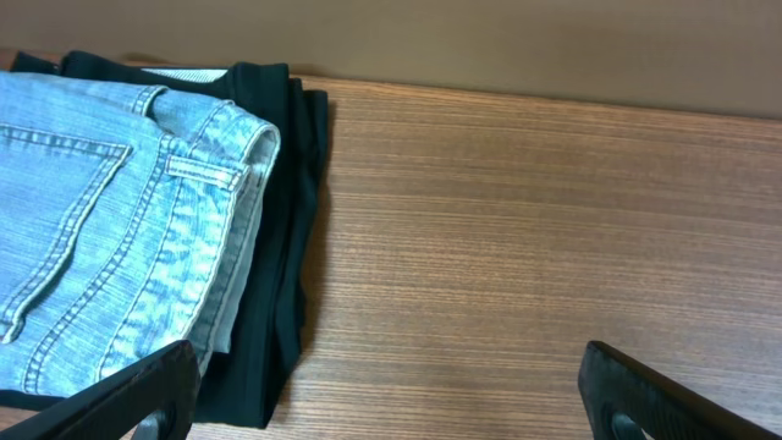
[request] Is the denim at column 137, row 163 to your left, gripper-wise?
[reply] yes
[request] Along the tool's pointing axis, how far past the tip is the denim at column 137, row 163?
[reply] about 17.9 cm
